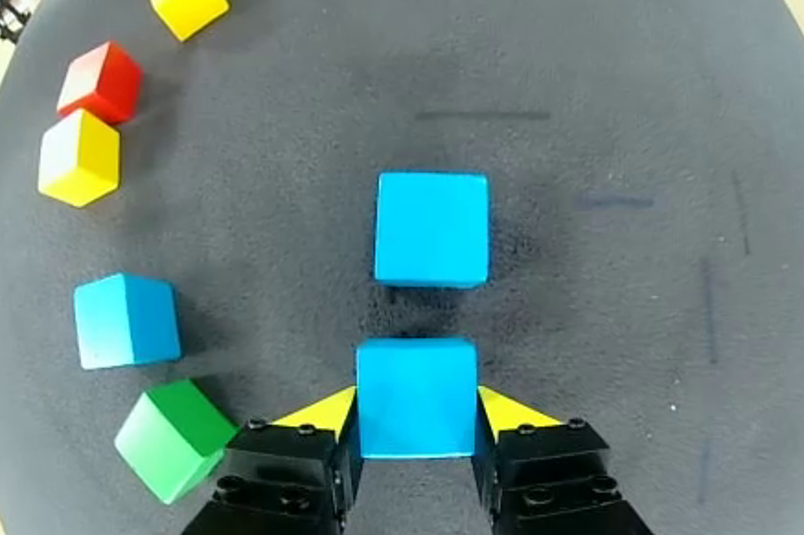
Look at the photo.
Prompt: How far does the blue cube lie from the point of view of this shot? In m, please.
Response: Somewhere near 0.090 m.

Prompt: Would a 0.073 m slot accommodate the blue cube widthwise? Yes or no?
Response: yes

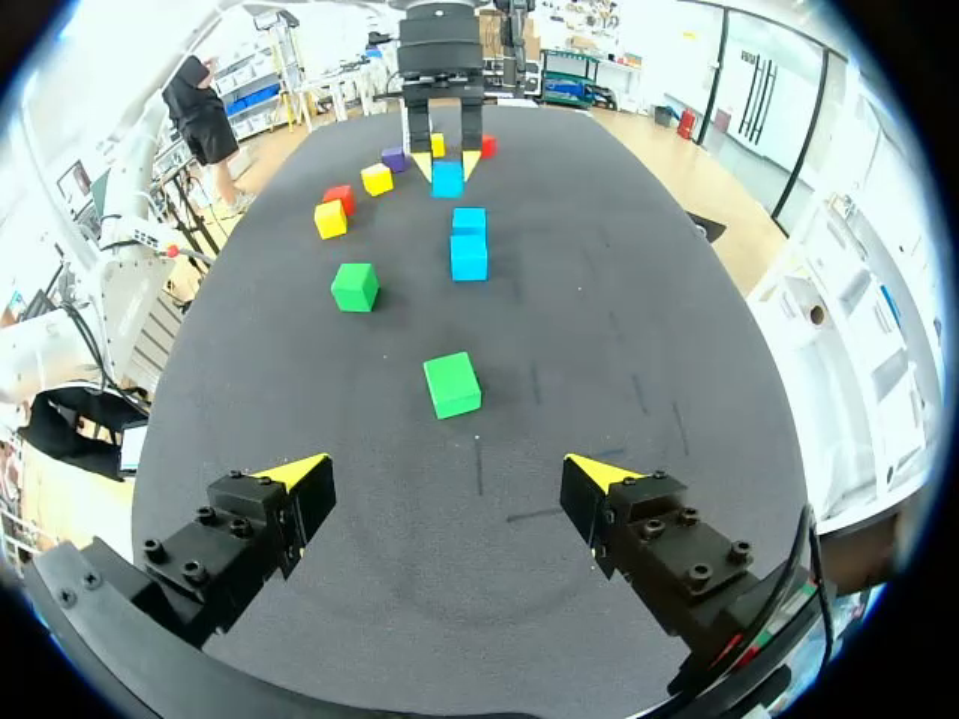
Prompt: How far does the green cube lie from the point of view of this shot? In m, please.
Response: Somewhere near 0.194 m.

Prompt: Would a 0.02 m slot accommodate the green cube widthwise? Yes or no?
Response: no

